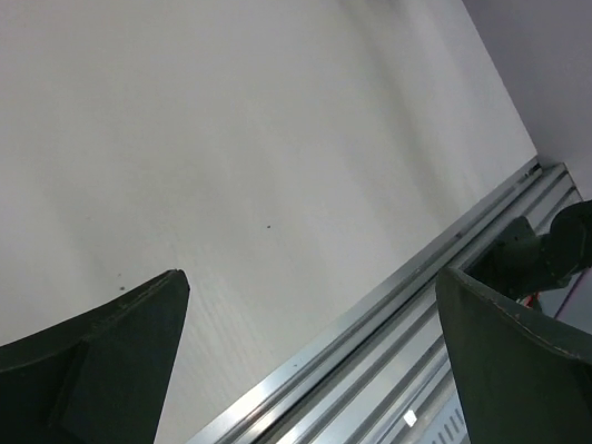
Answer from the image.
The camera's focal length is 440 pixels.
point 554,412 distance from lens: 7.4 centimetres
camera range to point 382,275: 40.5 centimetres
camera range to point 446,333: 13.5 centimetres
closer one (point 520,270, point 258,285): point 258,285
point 84,191 camera depth: 27.6 centimetres
